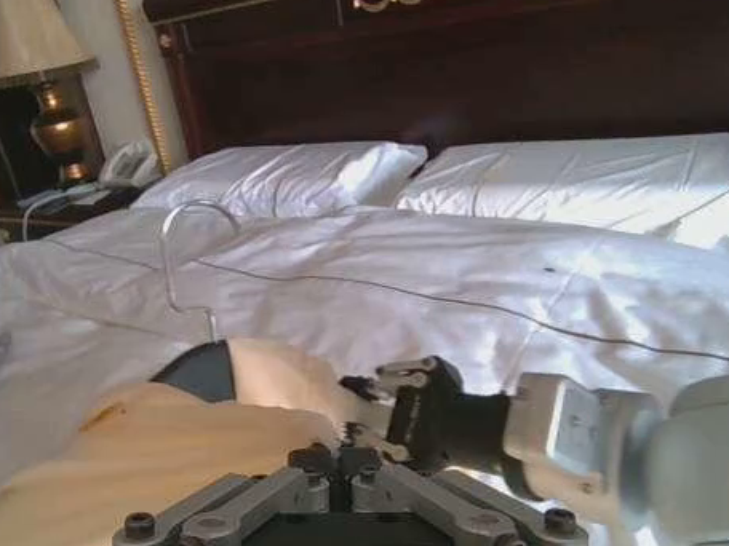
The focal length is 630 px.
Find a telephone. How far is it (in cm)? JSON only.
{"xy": [135, 166], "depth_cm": 231.0}
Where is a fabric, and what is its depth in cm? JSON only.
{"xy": [304, 179], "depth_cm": 166.7}
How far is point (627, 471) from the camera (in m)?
0.339
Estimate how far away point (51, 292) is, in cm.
135.8
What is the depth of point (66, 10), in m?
2.452
